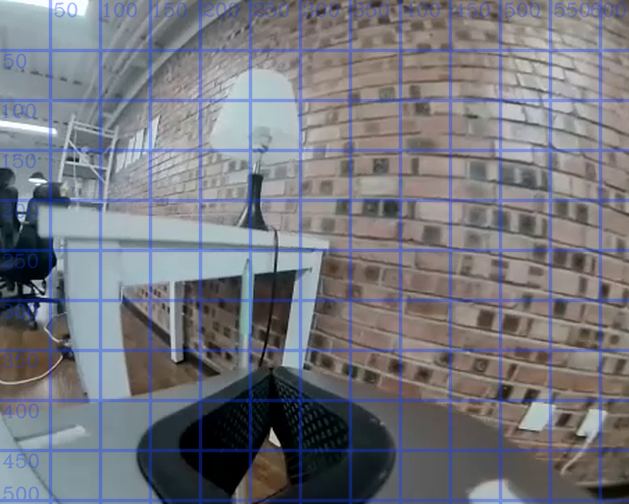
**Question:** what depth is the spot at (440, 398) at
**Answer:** Approx. 49.7cm.

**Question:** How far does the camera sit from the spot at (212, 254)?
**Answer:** Approx. 26.7cm.

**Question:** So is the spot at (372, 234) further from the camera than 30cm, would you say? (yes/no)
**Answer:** Yes.

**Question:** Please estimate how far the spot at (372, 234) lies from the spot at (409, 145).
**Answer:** Approx. 27.5cm.

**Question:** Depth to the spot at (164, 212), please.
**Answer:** Approx. 108.2cm.

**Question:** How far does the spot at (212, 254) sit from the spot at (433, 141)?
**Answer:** Approx. 62.4cm.

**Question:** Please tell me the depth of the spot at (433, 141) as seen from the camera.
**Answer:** Approx. 53.1cm.

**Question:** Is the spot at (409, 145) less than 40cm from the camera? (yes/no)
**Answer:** No.

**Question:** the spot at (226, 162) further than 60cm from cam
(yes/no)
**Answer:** Yes.

